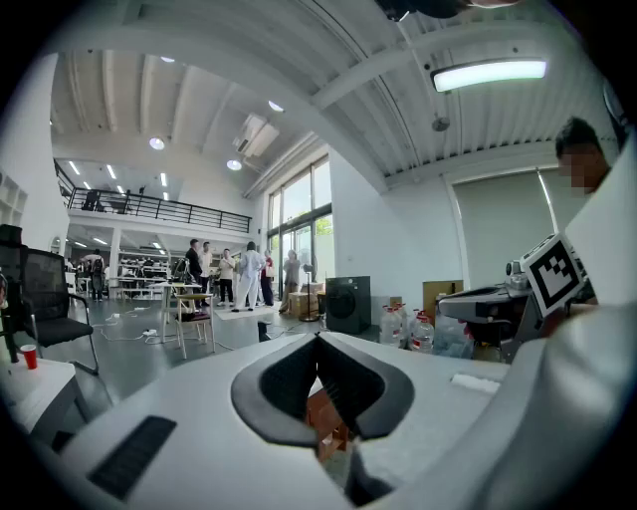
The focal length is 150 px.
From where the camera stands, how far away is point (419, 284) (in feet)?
6.863

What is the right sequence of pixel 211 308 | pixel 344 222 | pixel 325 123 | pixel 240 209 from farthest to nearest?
1. pixel 240 209
2. pixel 344 222
3. pixel 211 308
4. pixel 325 123

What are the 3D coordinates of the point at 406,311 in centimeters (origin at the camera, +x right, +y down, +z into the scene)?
(142.1, 87.9, 217.8)

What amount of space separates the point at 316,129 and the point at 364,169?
0.913 metres

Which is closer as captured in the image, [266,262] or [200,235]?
[266,262]

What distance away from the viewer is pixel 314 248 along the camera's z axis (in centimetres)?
391.6

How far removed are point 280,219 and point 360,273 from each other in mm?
3407

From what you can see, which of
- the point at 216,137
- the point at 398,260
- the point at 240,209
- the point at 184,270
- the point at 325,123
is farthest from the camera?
the point at 240,209

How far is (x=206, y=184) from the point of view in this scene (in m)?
4.633

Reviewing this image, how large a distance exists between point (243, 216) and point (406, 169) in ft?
18.868

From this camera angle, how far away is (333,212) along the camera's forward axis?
10.445 ft

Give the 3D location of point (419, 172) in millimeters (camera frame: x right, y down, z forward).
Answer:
(1648, -1382, 2023)

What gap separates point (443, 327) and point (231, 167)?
652.7 cm

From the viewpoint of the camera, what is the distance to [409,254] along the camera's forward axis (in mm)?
2211

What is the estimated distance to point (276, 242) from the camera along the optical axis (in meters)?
5.135

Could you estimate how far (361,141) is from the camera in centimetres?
164.0

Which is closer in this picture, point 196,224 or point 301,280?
point 301,280

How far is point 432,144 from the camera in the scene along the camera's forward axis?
1.568 metres

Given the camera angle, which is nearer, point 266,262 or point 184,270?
point 184,270

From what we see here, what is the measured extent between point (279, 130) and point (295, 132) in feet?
1.648

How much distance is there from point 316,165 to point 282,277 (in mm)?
3585

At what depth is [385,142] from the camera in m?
1.662

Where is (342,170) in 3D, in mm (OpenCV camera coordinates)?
(534, -1916, 3071)
